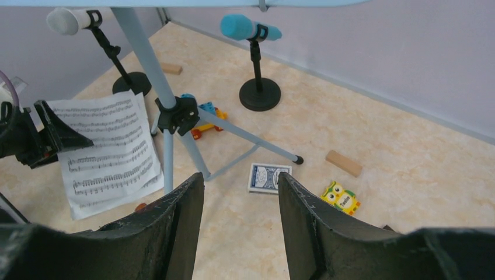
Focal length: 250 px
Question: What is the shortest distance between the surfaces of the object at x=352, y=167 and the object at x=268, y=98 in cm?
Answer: 18.6

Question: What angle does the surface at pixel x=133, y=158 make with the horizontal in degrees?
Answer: 7

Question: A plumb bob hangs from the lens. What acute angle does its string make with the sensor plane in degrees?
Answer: 57

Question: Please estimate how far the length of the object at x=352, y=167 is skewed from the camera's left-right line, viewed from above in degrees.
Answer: 38

